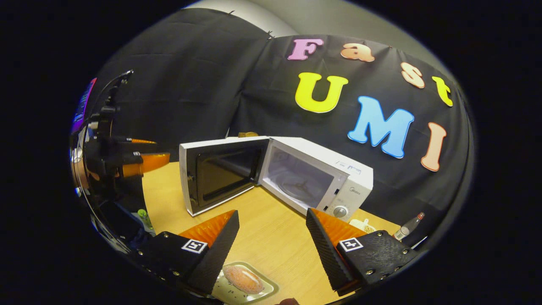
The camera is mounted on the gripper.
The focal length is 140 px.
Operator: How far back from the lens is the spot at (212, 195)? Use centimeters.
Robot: 36.2 centimeters
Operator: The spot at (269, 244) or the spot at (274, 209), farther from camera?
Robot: The spot at (274, 209)
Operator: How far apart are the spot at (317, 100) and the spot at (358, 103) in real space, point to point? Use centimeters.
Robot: 26.8 centimeters
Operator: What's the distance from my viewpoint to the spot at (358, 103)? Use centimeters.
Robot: 59.0 centimeters
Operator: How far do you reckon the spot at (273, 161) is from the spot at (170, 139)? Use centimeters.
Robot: 100.9 centimeters
